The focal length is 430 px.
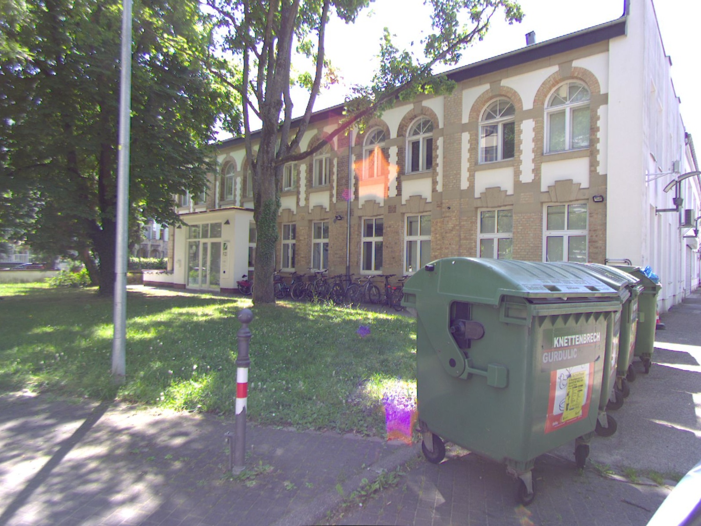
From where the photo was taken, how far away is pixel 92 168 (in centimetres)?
1863

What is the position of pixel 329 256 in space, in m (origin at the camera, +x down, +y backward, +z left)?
(-0.28, -18.42, 0.88)

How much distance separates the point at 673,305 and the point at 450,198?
1037cm

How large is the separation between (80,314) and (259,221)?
482 cm

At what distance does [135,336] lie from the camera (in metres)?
7.07

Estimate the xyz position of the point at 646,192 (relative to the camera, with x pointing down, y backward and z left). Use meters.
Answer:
(-1.77, -11.26, -7.68)

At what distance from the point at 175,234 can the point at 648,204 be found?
2075 cm

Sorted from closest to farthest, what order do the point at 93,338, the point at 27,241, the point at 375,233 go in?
the point at 93,338 < the point at 27,241 < the point at 375,233

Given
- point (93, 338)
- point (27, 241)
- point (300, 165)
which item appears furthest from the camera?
point (300, 165)

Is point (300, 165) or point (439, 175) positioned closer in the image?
point (439, 175)

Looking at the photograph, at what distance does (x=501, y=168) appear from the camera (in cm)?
1366

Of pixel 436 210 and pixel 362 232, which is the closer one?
pixel 436 210

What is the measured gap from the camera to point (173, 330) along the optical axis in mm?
7721

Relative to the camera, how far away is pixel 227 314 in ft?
31.7

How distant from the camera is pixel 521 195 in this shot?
13177mm

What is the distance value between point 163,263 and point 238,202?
14356mm

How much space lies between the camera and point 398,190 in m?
16.2

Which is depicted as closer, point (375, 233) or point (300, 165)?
point (375, 233)

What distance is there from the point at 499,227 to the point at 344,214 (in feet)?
20.6

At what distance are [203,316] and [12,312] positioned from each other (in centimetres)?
403

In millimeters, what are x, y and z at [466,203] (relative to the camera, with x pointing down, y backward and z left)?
(-1918, -14393, -3858)

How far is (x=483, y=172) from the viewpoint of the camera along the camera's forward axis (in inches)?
555

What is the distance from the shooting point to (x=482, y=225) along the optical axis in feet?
47.9
